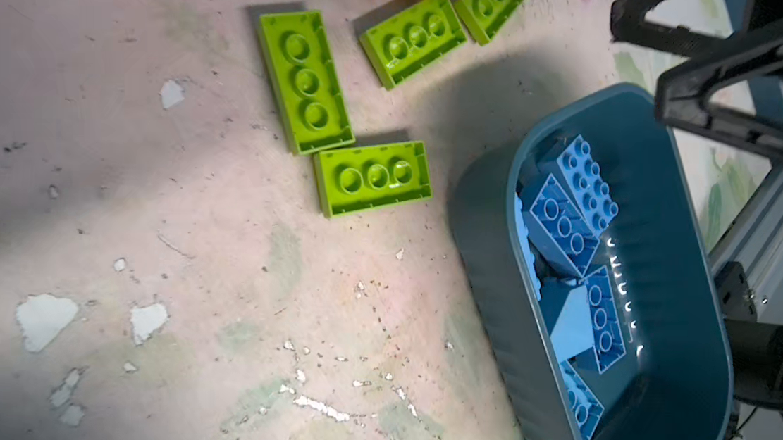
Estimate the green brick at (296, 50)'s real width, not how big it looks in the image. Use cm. 3.3 cm
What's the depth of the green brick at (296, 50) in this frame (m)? 0.239 m
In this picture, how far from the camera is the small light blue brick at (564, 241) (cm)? 31.1 cm
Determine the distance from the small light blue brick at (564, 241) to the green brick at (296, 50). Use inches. 7.7 in
